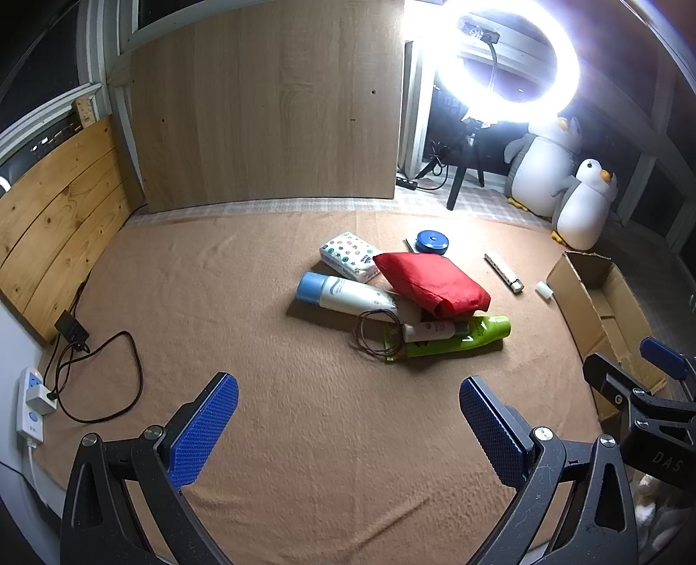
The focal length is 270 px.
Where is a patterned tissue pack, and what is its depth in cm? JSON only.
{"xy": [350, 257], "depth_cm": 34.5}
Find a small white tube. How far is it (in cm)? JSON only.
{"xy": [429, 331], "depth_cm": 27.0}
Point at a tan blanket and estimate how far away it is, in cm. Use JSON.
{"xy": [305, 413], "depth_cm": 24.3}
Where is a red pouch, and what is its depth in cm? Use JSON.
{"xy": [431, 283], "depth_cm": 27.5}
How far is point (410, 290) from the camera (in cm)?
27.8
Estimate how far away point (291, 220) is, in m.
0.451
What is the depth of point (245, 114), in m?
0.412
